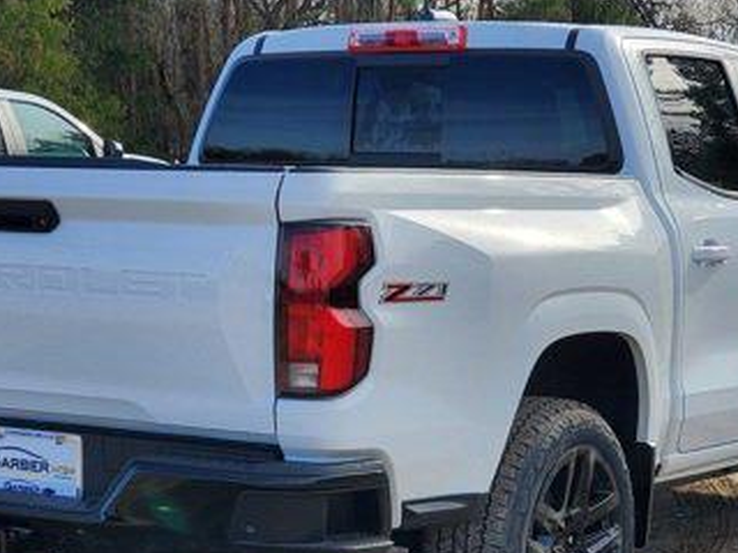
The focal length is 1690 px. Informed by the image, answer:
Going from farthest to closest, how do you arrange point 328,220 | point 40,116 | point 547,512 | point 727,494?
point 40,116 > point 727,494 > point 547,512 > point 328,220

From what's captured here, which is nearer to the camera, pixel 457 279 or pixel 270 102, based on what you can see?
pixel 457 279

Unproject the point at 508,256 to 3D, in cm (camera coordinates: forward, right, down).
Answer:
(461, 38, -5)

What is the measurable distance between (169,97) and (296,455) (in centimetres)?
3986

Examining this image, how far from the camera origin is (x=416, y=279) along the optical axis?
4273 millimetres

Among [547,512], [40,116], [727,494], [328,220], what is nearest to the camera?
[328,220]

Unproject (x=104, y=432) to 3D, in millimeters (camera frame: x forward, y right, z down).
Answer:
(4402, -688, 406)

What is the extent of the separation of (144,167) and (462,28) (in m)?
1.78

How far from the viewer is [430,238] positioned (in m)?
4.33

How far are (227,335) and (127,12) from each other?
4148 centimetres

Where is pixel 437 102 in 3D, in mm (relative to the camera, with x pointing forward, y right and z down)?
(5890, 236, -601)

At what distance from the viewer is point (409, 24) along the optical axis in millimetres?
5956

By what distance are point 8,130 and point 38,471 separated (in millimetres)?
9976

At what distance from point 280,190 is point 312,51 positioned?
213cm

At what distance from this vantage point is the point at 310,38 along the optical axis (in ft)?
20.3

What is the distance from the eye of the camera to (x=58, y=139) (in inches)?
570

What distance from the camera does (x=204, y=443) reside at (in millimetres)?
4272

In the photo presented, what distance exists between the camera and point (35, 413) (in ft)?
14.8

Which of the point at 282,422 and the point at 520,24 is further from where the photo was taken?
the point at 520,24

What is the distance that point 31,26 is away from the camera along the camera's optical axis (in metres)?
37.1

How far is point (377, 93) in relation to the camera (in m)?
5.99

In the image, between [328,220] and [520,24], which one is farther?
[520,24]

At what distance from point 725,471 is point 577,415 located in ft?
4.20
